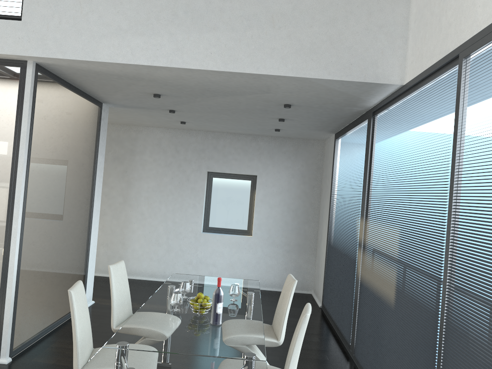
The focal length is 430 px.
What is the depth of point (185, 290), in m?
3.61
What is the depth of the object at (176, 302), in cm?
325.9
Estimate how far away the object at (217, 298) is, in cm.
300.1
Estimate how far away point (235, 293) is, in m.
3.65
